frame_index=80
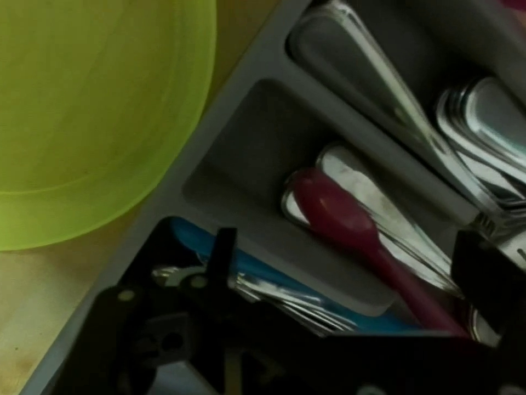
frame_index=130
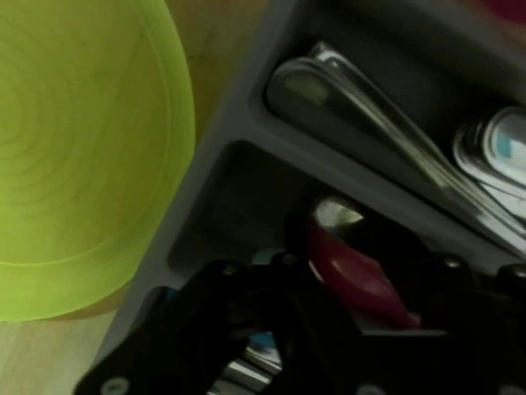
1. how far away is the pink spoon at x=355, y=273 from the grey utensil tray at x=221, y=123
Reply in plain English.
Approximately 3.2 inches.
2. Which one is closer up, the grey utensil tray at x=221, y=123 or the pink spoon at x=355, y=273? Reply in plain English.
The nearer one is the grey utensil tray.
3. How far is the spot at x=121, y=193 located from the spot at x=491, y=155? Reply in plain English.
They're about 6.0 inches apart.
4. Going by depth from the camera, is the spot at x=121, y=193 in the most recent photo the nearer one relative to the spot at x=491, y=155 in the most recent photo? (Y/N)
N
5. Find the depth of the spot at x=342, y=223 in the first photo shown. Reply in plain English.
That's 7.2 inches.
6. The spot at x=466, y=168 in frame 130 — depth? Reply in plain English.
The spot at x=466, y=168 in frame 130 sits about 6.1 inches away.
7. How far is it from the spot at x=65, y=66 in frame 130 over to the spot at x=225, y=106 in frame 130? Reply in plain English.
roughly 3.3 inches
